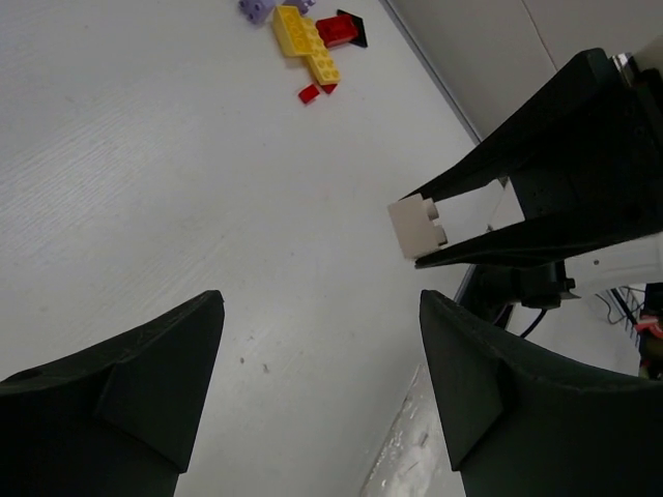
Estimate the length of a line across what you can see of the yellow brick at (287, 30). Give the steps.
Real size ≈ 3.9 cm
Opposite edges: (274, 32), (305, 29)
Size in the image = sqrt((305 - 274)^2 + (32 - 29)^2) = 31 px
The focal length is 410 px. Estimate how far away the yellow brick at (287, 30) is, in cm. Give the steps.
Depth = focal length * real size / size in the image = 410 * 3.9 / 31 = 51.6 cm
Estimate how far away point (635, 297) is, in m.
0.980
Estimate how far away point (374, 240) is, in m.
0.541
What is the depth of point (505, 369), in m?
0.076
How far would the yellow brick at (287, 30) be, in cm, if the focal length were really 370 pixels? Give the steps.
Depth = focal length * real size / size in the image = 370 * 3.9 / 31 = 46.5 cm
